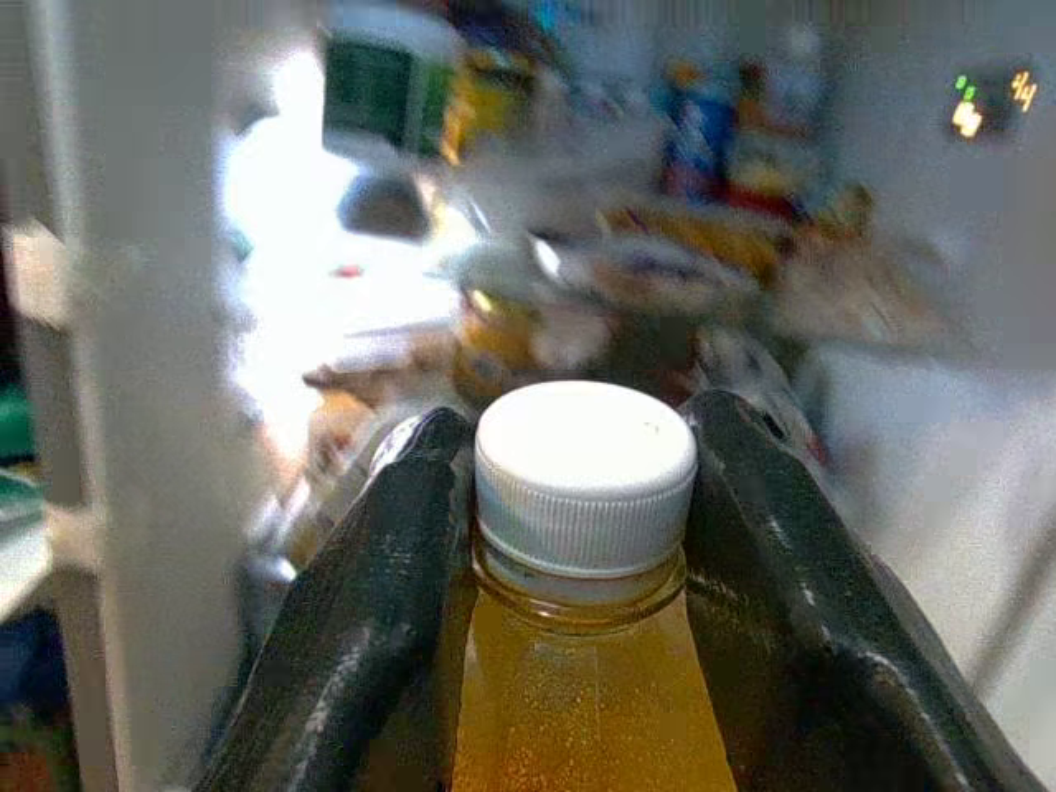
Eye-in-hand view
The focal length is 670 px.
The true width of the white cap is 2.5 cm.
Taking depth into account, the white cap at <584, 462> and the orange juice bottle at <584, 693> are 3.1 cm apart.
